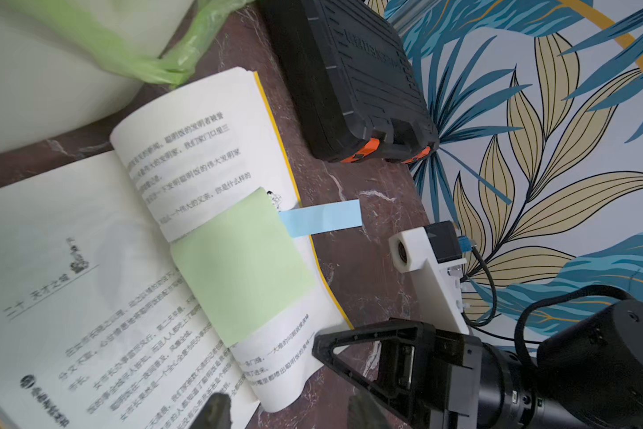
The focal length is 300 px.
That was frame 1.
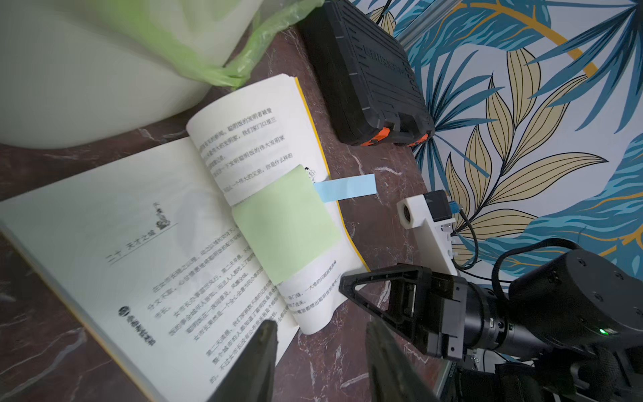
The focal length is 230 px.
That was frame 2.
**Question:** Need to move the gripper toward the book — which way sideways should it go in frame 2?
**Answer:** left

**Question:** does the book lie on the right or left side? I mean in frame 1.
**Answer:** left

